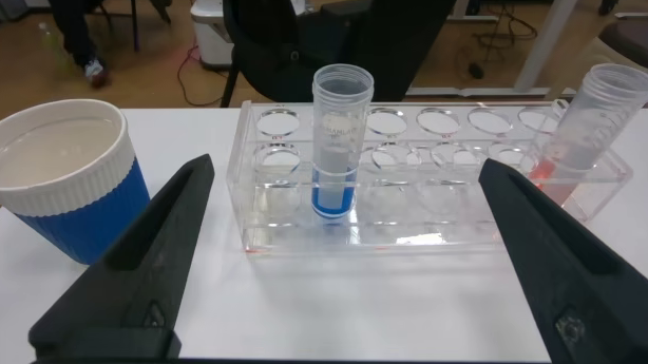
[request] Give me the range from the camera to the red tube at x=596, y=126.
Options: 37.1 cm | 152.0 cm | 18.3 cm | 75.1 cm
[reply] 18.3 cm
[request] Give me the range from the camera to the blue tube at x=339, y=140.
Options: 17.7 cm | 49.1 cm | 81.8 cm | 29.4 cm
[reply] 17.7 cm
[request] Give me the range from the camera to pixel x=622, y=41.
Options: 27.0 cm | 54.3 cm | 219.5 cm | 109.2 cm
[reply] 109.2 cm
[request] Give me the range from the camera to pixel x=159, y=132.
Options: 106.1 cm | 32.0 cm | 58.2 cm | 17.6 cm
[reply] 32.0 cm
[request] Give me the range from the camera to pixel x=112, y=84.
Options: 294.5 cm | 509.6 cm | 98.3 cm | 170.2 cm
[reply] 170.2 cm
